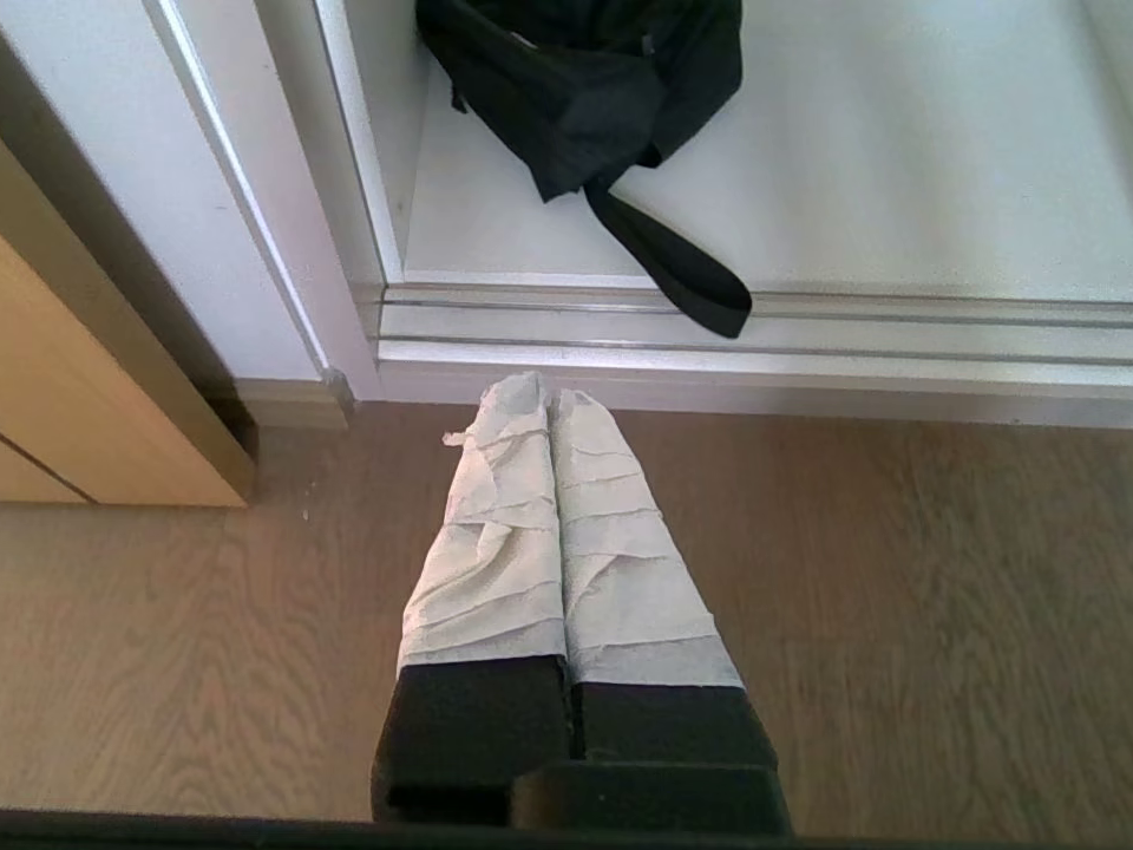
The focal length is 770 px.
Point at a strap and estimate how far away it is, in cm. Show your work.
Position in the image: (699, 285)
Opposite edges: (592, 211), (746, 319)
Size in pixels = sqrt((746 - 592)^2 + (319 - 211)^2) = 188 px
Real size ≈ 18.7 cm
Depth = focal length * real size / size in pixels = 770 * 18.7 / 188 = 76.6 cm
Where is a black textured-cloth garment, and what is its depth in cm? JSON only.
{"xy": [594, 78], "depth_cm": 71.5}
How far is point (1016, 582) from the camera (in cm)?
69.8
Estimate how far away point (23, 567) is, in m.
0.731
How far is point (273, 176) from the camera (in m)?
0.518
